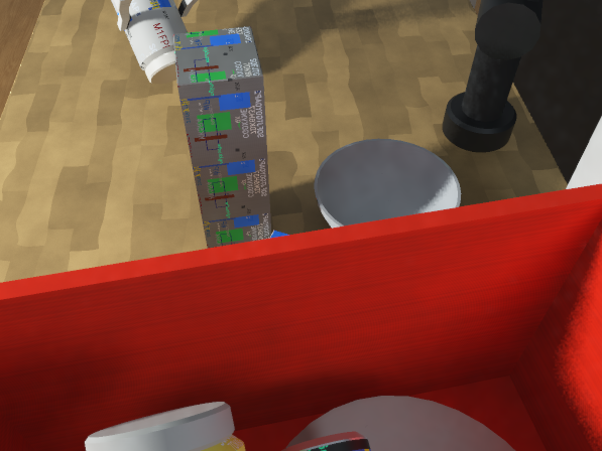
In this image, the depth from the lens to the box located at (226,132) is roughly 473 mm.
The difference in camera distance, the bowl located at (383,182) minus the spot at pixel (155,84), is -139 mm.
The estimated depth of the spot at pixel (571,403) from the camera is 416 mm.
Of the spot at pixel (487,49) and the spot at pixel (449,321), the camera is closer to the spot at pixel (449,321).
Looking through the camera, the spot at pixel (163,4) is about 712 mm away.
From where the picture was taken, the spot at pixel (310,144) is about 703 mm away.
